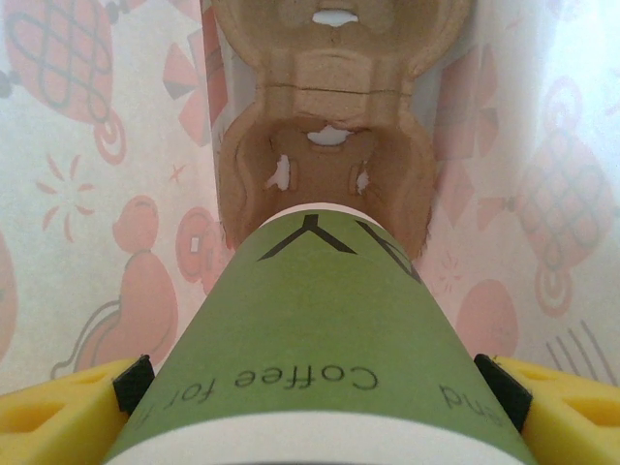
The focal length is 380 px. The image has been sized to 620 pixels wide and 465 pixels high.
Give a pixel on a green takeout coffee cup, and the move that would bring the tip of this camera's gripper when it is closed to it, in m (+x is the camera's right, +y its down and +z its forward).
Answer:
(319, 339), offset (0.001, -0.018, -0.030)

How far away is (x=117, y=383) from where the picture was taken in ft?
0.25

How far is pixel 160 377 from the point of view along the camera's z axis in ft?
0.23

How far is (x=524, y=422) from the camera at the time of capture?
0.07 m

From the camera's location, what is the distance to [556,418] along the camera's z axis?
62mm

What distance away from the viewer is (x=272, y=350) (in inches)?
2.43

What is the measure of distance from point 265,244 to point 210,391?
50mm

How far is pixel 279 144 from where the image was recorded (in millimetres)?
219

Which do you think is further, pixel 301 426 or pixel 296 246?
pixel 296 246

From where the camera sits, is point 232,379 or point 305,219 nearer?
point 232,379

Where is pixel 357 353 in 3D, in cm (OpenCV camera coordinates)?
(0.8, 1.9, 6.1)

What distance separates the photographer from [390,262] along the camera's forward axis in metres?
0.10

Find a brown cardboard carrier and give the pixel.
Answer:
(325, 165)

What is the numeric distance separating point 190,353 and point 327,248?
4.0 cm

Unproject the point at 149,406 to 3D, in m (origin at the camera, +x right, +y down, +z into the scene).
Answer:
(-0.025, 0.028, 0.060)

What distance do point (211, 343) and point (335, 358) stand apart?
24 millimetres

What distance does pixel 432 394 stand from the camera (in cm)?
5.6

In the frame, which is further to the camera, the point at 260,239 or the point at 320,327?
the point at 260,239
